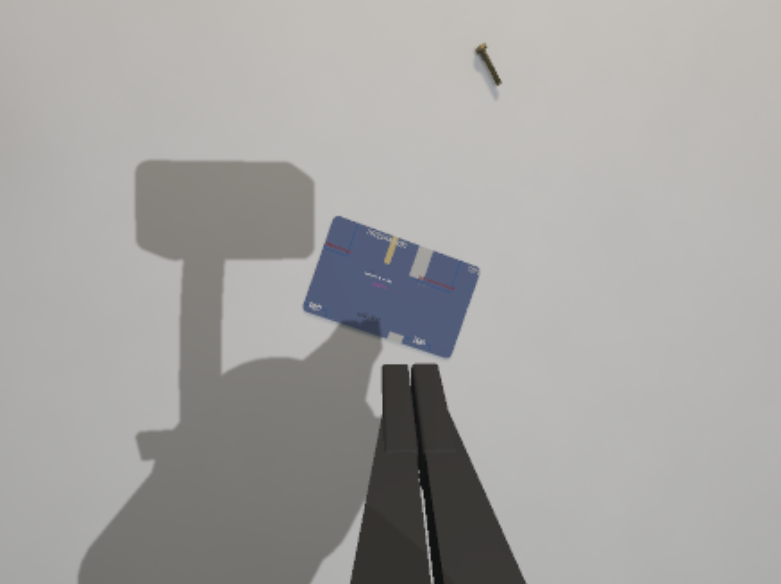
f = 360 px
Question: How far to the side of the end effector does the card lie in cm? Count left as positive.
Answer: 0.4

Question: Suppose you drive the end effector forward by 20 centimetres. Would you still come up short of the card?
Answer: no

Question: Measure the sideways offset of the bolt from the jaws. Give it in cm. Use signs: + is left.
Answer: -4.9

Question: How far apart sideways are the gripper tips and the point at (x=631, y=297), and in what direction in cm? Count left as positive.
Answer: -13.8

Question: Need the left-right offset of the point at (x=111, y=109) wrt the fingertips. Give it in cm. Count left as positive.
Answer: 14.3

